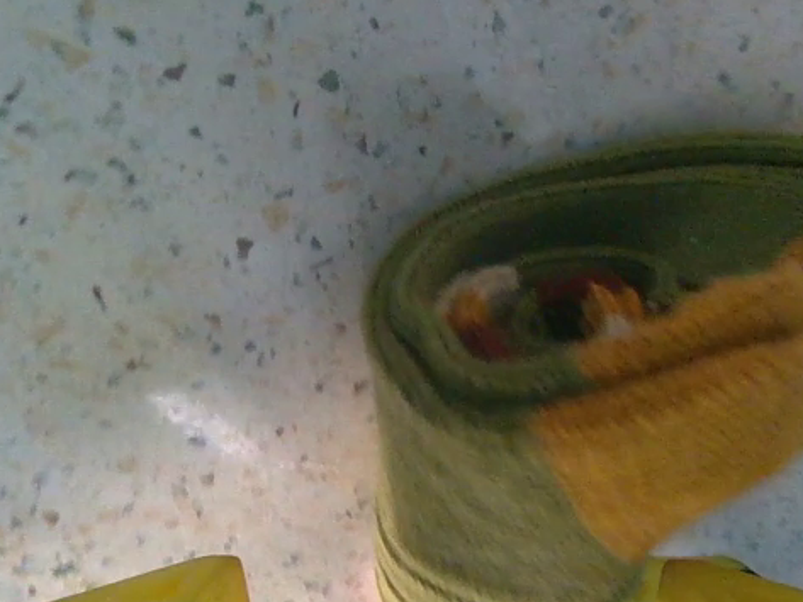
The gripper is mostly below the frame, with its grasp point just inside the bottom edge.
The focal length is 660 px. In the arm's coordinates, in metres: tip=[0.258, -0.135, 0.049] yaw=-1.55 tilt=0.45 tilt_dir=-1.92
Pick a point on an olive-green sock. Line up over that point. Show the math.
Olive-green sock: at (578, 387)
Going straight down, the gripper lands at: (431, 557)
Error right in the picture ~ 0.019 m
Error up in the picture ~ 0.030 m
Picture right, in the arm's axes = (cos(yaw), sin(yaw)) = (cos(-1.55), sin(-1.55)) = (0.021, -1.000)
Picture up, in the arm's axes = (-sin(yaw), cos(yaw)) = (1.000, 0.021)
Move = error right * picture right + error up * picture up = 0.019 * (0.021, -1.000) + 0.030 * (1.000, 0.021) = (0.030, -0.018) m
Target = tip + move = (0.258, -0.135) + (0.030, -0.018) = (0.288, -0.153) m
Length of the move = sqrt(0.030**2 + (-0.018)**2) = 0.035 m
Lined up before moving (within 0.02 m)? 0.035 >= 0.02, so no
